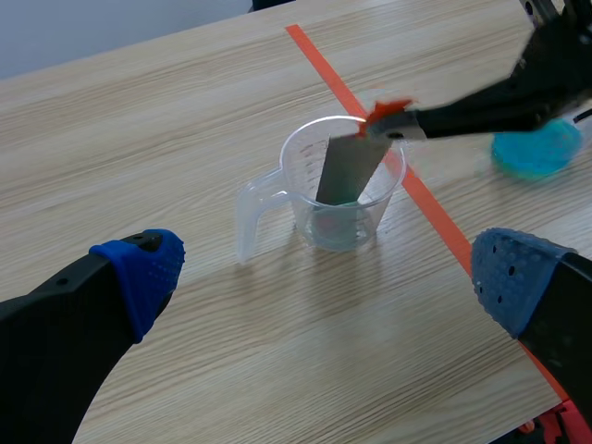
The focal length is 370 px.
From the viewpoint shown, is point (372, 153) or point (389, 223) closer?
point (372, 153)

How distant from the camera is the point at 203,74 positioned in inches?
18.51

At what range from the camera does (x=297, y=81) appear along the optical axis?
45.5 centimetres

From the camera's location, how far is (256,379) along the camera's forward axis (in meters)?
0.279

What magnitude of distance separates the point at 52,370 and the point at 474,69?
520 mm

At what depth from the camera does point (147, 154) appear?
0.402 metres

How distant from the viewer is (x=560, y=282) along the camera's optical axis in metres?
0.082

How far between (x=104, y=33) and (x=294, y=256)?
82.8cm

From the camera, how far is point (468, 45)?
0.478 meters

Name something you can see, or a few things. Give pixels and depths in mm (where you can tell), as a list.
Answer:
- clear beaker [339, 229]
- grey metal strip [349, 168]: 264 mm

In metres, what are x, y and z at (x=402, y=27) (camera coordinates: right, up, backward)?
(0.146, 0.285, -0.507)

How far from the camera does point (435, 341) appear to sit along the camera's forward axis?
0.937 feet

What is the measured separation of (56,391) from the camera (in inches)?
2.76

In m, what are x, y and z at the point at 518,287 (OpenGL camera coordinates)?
(0.057, -0.015, -0.094)

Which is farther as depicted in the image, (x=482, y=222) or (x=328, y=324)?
(x=482, y=222)

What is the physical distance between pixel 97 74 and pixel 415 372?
51.7 centimetres

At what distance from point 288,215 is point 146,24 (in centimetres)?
88.7

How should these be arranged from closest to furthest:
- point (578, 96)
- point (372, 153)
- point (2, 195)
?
point (578, 96), point (372, 153), point (2, 195)
